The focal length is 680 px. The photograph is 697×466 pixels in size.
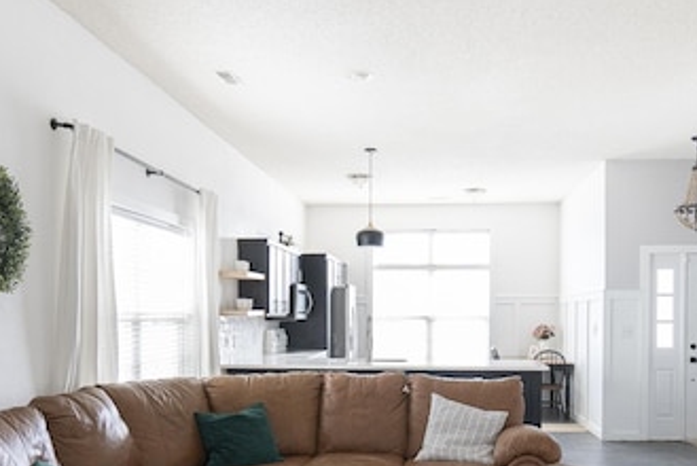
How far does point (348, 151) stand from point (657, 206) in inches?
135

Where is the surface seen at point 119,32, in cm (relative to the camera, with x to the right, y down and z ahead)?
(-133, -116, 432)

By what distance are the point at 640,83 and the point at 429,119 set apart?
1.73m

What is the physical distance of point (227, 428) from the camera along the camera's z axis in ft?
13.8

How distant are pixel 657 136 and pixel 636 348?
2.35m

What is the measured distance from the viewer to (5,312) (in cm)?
343

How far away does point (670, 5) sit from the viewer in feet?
12.0

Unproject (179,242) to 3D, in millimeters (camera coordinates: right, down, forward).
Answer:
(-1337, 94, 5612)

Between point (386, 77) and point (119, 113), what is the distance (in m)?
1.78

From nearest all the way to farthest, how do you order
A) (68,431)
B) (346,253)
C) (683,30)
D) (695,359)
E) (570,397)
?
(68,431)
(683,30)
(695,359)
(570,397)
(346,253)

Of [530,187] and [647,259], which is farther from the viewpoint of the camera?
[530,187]

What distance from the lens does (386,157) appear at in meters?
7.37

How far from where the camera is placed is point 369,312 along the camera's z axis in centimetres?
1015

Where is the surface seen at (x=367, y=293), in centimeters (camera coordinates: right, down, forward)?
(30, 92, 1020)

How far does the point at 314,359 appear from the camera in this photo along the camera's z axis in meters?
6.92

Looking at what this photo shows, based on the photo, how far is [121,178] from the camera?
466 cm

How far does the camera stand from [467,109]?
219 inches

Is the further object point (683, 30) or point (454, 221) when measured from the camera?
point (454, 221)

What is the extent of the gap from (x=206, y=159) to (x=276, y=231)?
247 cm

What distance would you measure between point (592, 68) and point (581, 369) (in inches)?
191

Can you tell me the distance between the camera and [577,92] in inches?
201

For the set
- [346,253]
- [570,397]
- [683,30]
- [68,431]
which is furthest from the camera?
[346,253]

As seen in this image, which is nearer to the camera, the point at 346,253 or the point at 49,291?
the point at 49,291
